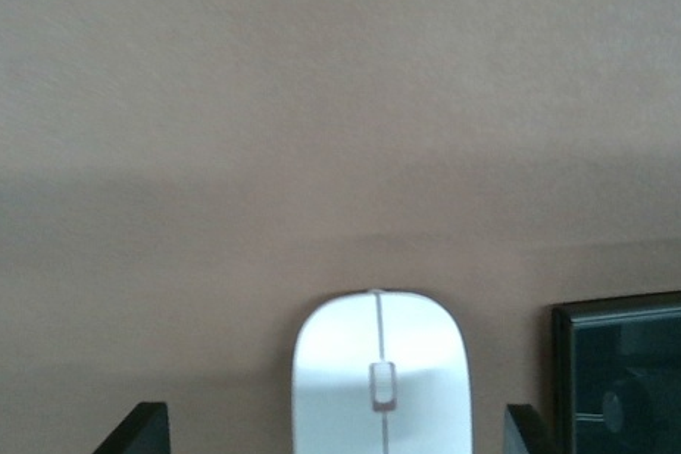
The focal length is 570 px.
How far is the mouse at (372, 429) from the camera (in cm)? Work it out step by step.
Actual span ≈ 5.5 cm
Opposite edges: (293, 429), (471, 429)
Apparent span = 471 - 293 = 178 px
Distance = focal length × actual span / apparent span = 570 × 5.5 / 178 = 17.6 cm
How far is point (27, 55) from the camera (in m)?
0.17
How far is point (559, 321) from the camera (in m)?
0.19
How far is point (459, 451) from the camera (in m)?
0.18
